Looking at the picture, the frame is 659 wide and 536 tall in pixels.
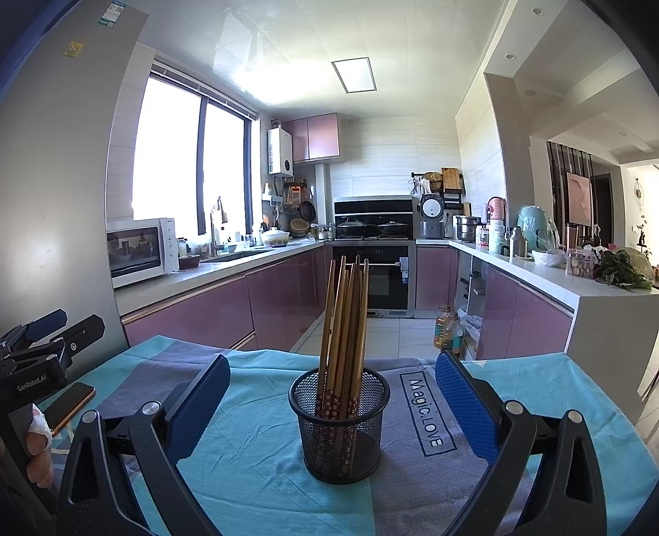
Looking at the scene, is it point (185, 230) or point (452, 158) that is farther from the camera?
point (452, 158)

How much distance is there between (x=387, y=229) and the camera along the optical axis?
2.518 m

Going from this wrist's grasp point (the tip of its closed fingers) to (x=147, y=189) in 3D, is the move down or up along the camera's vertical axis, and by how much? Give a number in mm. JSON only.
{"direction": "up", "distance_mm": 636}

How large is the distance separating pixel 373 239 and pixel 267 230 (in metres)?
1.053

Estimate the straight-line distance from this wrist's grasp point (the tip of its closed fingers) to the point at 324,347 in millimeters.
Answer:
123

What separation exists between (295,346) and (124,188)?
1.608m

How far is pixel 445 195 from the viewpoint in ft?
8.415

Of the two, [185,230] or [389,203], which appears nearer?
[185,230]

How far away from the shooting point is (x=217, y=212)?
4.967 ft

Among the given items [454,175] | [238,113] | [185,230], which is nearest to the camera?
[185,230]

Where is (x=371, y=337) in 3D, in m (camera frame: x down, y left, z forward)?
(0.452, -0.344, 2.155)

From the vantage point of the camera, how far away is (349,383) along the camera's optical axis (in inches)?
9.03

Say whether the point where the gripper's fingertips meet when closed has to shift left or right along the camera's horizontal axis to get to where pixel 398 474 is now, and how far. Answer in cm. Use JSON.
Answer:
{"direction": "right", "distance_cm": 6.5}

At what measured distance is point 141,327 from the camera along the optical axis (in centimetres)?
62.0

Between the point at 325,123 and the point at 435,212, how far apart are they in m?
1.599

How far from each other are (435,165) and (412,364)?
2871mm

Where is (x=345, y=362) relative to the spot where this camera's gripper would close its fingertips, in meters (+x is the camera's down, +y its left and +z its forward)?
(0.038, -0.013, 0.109)

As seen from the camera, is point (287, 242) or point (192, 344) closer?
point (192, 344)

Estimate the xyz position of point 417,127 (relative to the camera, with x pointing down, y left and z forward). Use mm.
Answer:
(-1895, -1022, 2481)

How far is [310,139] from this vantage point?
257.8 centimetres

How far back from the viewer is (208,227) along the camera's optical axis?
1800 millimetres

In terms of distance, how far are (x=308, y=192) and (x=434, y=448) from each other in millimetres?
3079

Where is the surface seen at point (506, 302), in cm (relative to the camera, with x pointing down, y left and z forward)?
(7.6, -78.4, 93.9)

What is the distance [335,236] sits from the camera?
2.809 meters

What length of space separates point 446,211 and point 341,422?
2.895 m

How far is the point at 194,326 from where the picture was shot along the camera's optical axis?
872 mm

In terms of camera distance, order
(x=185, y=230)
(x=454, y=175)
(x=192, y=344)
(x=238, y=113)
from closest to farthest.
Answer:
(x=192, y=344)
(x=185, y=230)
(x=238, y=113)
(x=454, y=175)
